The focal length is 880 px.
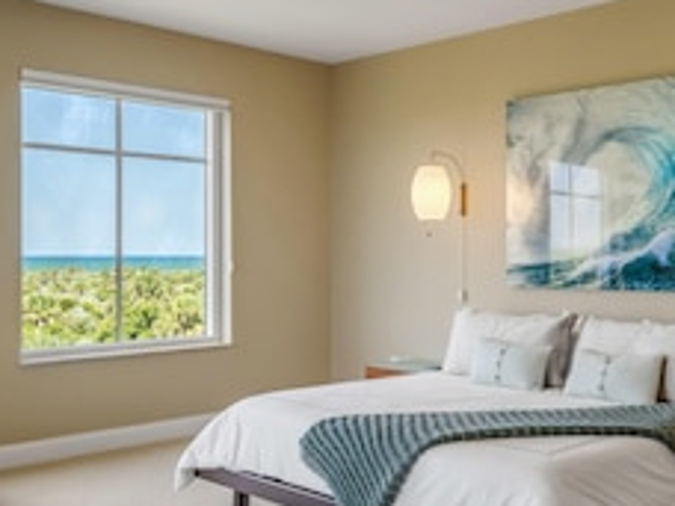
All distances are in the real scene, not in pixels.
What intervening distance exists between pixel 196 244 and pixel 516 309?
2.40m

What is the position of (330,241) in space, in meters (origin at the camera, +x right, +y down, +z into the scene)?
(-0.03, -0.09, 7.18)

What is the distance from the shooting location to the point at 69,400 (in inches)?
230

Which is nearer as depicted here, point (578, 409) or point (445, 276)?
point (578, 409)

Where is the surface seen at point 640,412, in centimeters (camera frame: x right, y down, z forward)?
(136, 72, 379)

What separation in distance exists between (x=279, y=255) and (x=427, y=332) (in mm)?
1325

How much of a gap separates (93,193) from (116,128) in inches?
18.8

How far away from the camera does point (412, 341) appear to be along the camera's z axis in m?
6.49

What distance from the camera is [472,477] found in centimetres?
320

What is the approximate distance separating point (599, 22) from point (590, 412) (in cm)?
264

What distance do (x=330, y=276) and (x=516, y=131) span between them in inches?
85.4

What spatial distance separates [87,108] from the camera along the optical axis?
6.03m

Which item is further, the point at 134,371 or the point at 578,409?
the point at 134,371

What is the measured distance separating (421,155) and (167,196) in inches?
72.6

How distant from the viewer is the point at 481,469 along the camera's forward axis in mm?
3202

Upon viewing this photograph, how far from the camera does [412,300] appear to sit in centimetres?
649

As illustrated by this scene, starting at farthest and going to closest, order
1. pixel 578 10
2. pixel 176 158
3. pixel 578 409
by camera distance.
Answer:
pixel 176 158
pixel 578 10
pixel 578 409

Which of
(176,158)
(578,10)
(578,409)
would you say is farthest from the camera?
(176,158)

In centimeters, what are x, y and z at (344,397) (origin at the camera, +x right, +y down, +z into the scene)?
(6, 73, 441)

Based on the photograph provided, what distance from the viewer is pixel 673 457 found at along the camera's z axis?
136 inches

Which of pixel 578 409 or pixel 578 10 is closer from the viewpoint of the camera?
pixel 578 409

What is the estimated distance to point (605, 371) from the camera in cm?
433

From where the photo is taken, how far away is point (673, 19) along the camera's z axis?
4.89m
